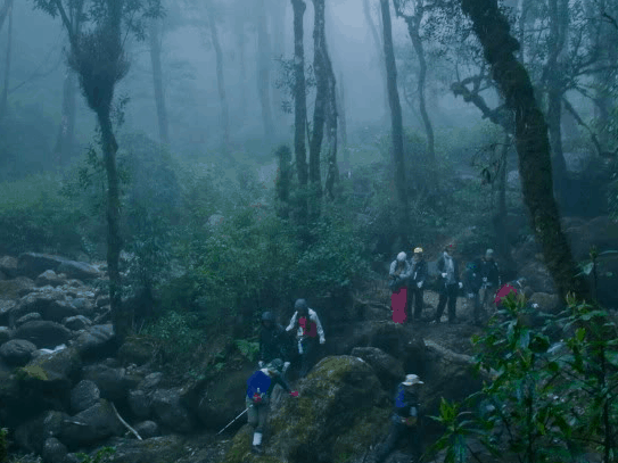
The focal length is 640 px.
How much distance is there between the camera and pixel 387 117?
1683 inches

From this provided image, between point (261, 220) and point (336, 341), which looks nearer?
point (336, 341)

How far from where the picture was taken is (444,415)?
11.1ft

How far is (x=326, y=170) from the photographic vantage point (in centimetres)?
2467

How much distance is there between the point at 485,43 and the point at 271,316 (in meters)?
6.15

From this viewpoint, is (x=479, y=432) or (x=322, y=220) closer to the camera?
(x=479, y=432)

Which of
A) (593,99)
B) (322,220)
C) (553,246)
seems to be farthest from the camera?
(593,99)

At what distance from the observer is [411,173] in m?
22.5

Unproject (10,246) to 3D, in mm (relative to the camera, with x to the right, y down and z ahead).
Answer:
(-9626, 444, 21165)

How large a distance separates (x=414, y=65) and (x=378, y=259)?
56.7ft

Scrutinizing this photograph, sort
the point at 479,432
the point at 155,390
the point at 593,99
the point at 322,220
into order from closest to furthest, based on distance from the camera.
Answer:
the point at 479,432
the point at 155,390
the point at 322,220
the point at 593,99

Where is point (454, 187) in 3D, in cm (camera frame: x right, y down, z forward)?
(515, -158, 2224)

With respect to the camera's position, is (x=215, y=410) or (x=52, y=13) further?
(x=52, y=13)

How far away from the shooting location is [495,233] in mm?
17431

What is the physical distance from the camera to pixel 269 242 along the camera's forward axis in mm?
14786

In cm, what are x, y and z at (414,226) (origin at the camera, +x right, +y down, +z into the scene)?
(333, -16, 1989)

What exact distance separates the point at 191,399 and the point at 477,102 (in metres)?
11.6

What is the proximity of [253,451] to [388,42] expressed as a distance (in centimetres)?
1639

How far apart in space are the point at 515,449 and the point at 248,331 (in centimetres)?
1104

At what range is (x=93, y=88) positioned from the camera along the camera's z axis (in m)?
15.1

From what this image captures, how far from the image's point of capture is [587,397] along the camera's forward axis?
3.91 metres

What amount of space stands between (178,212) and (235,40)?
127ft

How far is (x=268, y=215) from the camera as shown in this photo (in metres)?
16.5
